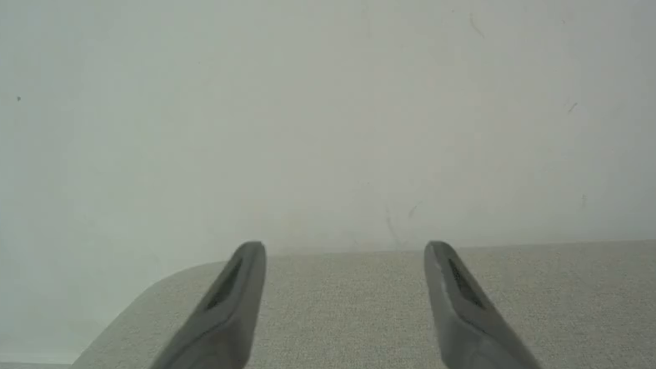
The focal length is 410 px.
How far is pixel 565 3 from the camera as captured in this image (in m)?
0.441

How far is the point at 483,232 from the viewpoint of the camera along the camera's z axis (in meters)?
0.584

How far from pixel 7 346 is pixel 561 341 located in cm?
107.4

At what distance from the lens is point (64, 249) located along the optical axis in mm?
730

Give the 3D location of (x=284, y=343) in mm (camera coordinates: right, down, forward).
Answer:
(-36, 132, 338)

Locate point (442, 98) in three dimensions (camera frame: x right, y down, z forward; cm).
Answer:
(14.4, -10.9, 51.1)

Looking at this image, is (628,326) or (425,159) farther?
(425,159)

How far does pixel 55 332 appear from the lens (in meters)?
0.839

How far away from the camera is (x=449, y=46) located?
48.3cm

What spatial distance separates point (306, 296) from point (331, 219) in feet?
0.755

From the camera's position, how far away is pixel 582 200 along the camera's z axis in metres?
0.536

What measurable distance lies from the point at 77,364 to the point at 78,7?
0.432m

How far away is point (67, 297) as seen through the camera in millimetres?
786

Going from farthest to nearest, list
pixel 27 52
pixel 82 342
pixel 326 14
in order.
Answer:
1. pixel 82 342
2. pixel 27 52
3. pixel 326 14

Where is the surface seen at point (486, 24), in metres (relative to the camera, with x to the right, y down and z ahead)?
(0.183, -0.186, 0.465)

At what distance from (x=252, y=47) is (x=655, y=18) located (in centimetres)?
47.5

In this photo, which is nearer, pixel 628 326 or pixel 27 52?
pixel 628 326

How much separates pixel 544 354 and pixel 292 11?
44.3cm

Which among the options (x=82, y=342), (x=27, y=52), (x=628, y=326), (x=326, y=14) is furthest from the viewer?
(x=82, y=342)

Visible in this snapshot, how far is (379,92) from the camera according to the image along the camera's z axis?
52.1 centimetres

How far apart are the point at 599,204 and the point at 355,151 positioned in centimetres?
34.6

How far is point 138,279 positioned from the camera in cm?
73.6

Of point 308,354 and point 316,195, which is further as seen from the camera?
point 316,195
